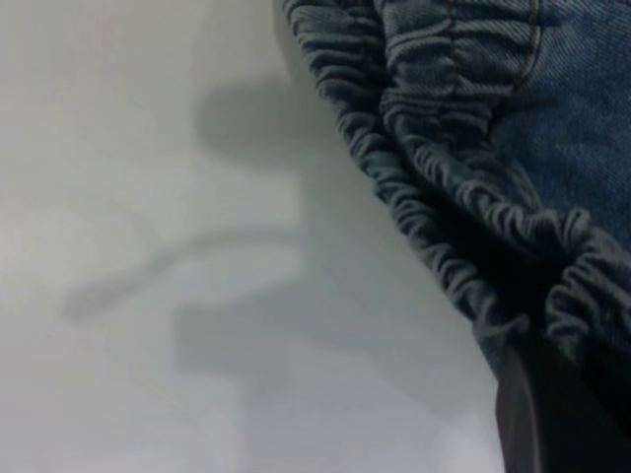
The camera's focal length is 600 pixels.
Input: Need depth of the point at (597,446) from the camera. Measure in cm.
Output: 8 cm
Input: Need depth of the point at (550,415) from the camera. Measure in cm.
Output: 9 cm
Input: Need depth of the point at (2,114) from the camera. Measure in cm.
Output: 24 cm
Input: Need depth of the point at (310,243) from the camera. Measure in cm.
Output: 24 cm
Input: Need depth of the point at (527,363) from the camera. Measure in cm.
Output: 11 cm
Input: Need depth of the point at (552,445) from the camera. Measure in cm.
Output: 9 cm
